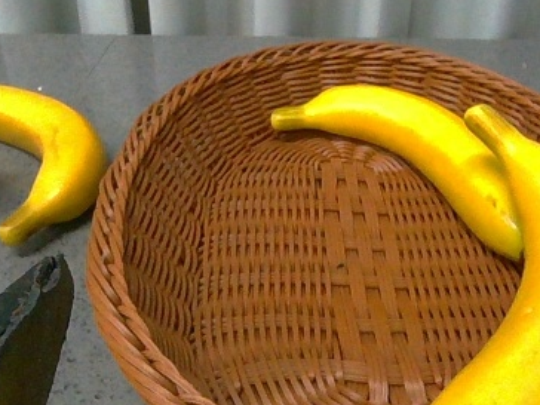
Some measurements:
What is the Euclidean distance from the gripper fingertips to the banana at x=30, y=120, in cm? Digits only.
33.5
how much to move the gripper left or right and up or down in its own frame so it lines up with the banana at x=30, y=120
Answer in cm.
15.3 to the left; 12.1 down
